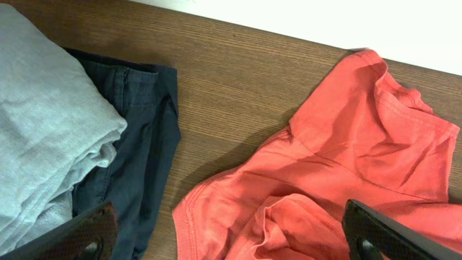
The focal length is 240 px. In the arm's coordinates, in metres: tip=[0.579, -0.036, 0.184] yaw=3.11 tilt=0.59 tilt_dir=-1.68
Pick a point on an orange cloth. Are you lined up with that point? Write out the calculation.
Orange cloth: pixel (362, 149)
Going straight down, the gripper lands at: (223, 180)
Offset right in the image ≈ 0.169 m
Offset up in the image ≈ 0.037 m
Image right, in the arm's axes = (cos(yaw), sin(yaw)) = (cos(3.11), sin(3.11)) = (-1.000, 0.032)
Image up, in the arm's axes = (-sin(yaw), cos(yaw)) = (-0.032, -1.000)
Move = offset right × image right + offset up × image up = 0.169 × (-1.000, 0.032) + 0.037 × (-0.032, -1.000) = (-0.170, -0.032) m
Goal = tip + move = (0.579, -0.036) + (-0.170, -0.032) = (0.409, -0.068) m
Distance to move = √((-0.170)² + (-0.032)²) = 0.173 m
Lined up (within 0.02 m)? 0.173 ≥ 0.02, so no
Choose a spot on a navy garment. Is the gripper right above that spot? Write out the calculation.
Navy garment: pixel (137, 86)
Going straight down, the gripper lands at: (223, 180)
Offset right in the image ≈ -0.089 m
Offset up in the image ≈ 0.096 m
Image right, in the arm's axes = (cos(yaw), sin(yaw)) = (cos(3.11), sin(3.11)) = (-1.000, 0.032)
Image up, in the arm's axes = (-sin(yaw), cos(yaw)) = (-0.032, -1.000)
Move = offset right × image right + offset up × image up = -0.089 × (-1.000, 0.032) + 0.096 × (-0.032, -1.000) = (0.086, -0.099) m
Goal = tip + move = (0.579, -0.036) + (0.086, -0.099) = (0.665, -0.135) m
Distance to move = √(0.086² + (-0.099)²) = 0.131 m
Lined up (within 0.02 m)? 0.131 ≥ 0.02, so no
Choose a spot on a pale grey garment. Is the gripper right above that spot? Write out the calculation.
Pale grey garment: pixel (63, 125)
Going straight down, the gripper lands at: (223, 180)
Offset right in the image ≈ -0.137 m
Offset up in the image ≈ 0.050 m
Image right, in the arm's axes = (cos(yaw), sin(yaw)) = (cos(3.11), sin(3.11)) = (-1.000, 0.032)
Image up, in the arm's axes = (-sin(yaw), cos(yaw)) = (-0.032, -1.000)
Move = offset right × image right + offset up × image up = -0.137 × (-1.000, 0.032) + 0.050 × (-0.032, -1.000) = (0.135, -0.054) m
Goal = tip + move = (0.579, -0.036) + (0.135, -0.054) = (0.714, -0.090) m
Distance to move = √(0.135² + (-0.054)²) = 0.145 m
Lined up (within 0.02 m)? 0.145 ≥ 0.02, so no
